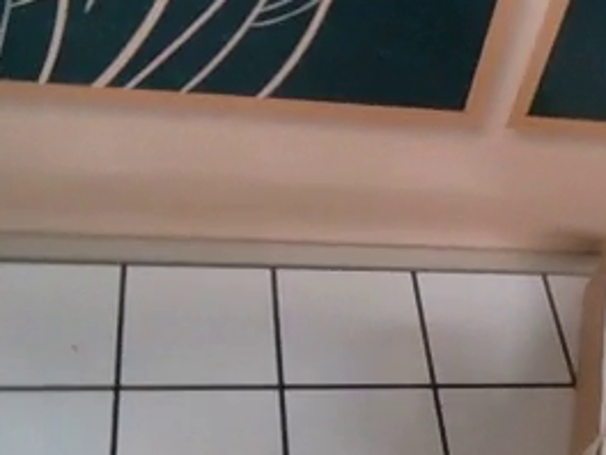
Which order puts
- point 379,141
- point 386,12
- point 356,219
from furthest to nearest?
point 356,219 → point 379,141 → point 386,12

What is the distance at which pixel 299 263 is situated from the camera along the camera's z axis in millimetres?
645

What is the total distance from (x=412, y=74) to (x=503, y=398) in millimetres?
215

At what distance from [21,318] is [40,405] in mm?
66

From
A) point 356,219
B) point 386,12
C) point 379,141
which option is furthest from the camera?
point 356,219

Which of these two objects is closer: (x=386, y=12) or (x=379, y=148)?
(x=386, y=12)

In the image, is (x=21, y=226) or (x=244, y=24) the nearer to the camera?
(x=244, y=24)

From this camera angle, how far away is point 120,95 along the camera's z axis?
0.579m

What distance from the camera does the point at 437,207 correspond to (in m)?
0.660

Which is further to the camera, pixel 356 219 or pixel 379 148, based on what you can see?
pixel 356 219

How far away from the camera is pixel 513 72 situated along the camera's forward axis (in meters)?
0.580

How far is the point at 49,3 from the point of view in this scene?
1.751ft

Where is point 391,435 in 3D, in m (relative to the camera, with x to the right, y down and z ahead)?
(0.055, 0.129, 0.554)

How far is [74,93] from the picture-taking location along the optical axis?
1.890 feet

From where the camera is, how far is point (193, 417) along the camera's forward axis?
55.0 centimetres

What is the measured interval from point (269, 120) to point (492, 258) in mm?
197

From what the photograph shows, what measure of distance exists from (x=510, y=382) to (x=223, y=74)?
0.879ft

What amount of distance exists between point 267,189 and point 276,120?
0.059m

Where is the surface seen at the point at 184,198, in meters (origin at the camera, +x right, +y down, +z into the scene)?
(-0.079, -0.018, 0.641)

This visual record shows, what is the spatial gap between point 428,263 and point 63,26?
28.6 cm

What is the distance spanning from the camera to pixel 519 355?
60.8 centimetres

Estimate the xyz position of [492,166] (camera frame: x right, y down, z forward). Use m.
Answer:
(0.133, -0.042, 0.636)

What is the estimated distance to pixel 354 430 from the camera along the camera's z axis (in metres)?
0.553
